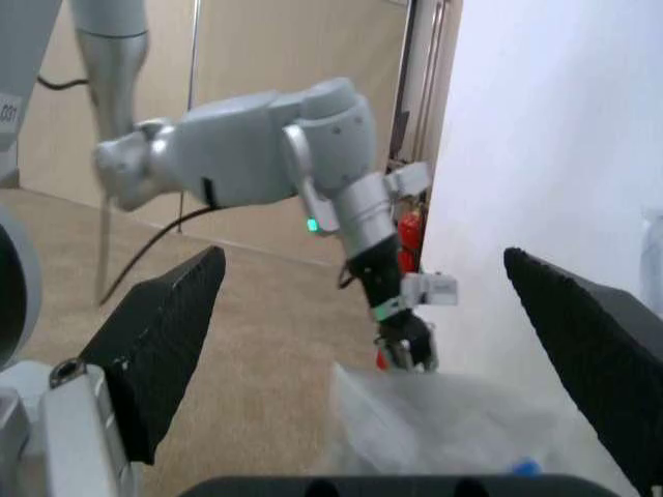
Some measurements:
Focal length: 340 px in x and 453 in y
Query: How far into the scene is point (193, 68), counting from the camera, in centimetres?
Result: 225.5 centimetres, roughly.
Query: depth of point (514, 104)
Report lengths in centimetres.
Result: 75.5 centimetres from the camera.
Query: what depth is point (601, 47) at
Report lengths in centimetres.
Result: The depth is 57.0 centimetres.
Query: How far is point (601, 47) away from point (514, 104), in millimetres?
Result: approx 192 millimetres
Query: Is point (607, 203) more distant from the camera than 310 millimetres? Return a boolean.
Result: True
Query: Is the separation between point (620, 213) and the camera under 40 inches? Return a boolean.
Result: True
